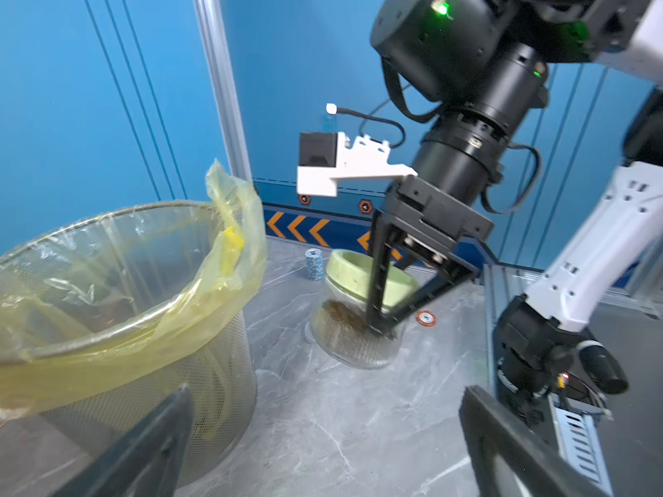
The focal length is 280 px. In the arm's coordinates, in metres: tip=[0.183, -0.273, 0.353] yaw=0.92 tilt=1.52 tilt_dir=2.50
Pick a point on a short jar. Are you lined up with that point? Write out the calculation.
Short jar: at (349, 340)
Spot straight below the gripper: below the picture
Offset right in the picture ≈ 0.012 m
Offset up in the picture ≈ 0.095 m
Picture right, in the arm's axes = (cos(yaw), sin(yaw)) = (cos(0.92), sin(0.92)) = (0.606, 0.796)
Picture up, in the arm's axes = (-sin(yaw), cos(yaw)) = (-0.796, 0.606)
Move = offset right * picture right + offset up * picture up = 0.012 * (0.606, 0.796) + 0.095 * (-0.796, 0.606) = (-0.068, 0.067) m
New position = tip + move = (0.183, -0.273) + (-0.068, 0.067) = (0.115, -0.206) m
Distance to move = sqrt((-0.068)^2 + 0.067^2) = 0.095 m
Lined up (within 0.02 m)? 0.095 >= 0.02, so no
